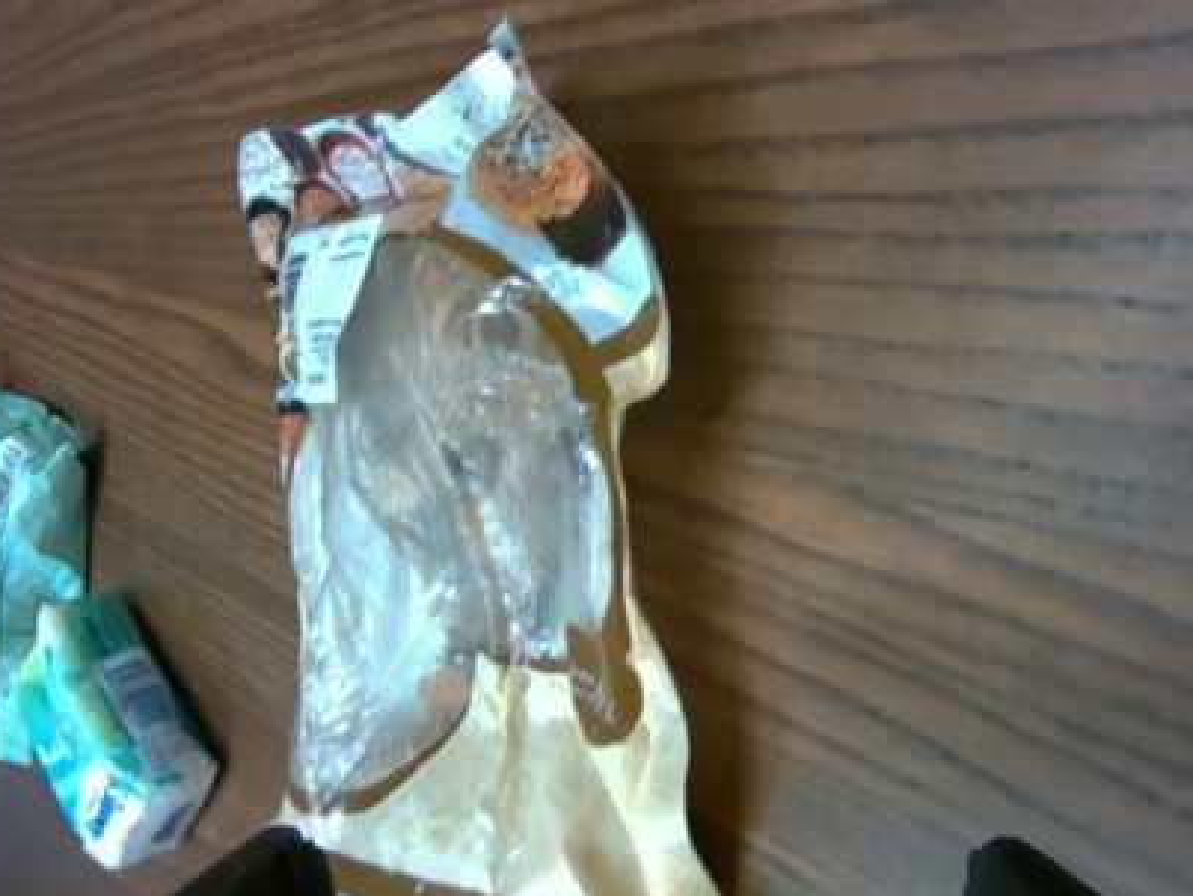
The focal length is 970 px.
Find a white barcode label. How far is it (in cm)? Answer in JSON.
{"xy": [327, 253], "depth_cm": 20.1}
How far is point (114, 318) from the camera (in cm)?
30.0
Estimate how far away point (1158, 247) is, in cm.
13.3
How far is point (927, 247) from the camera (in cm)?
15.2
